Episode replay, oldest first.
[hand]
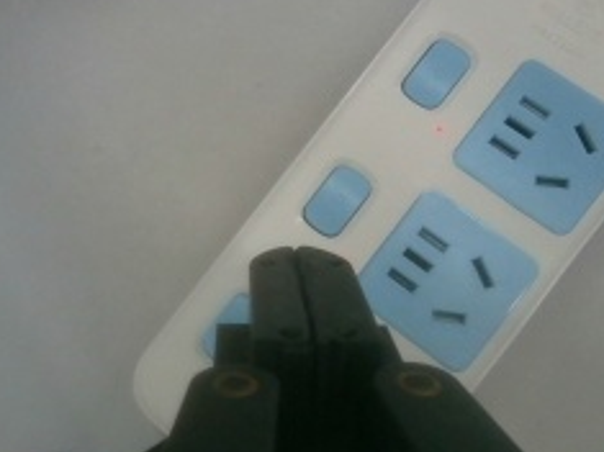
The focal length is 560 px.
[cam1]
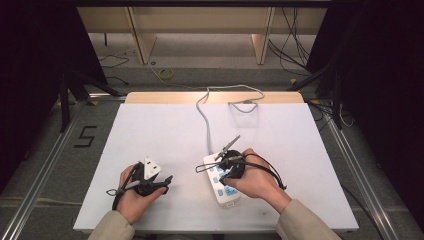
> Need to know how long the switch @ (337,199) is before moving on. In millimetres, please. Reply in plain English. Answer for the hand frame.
around 18 mm
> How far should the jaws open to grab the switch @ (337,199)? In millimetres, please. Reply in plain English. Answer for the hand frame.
About 11 mm across.
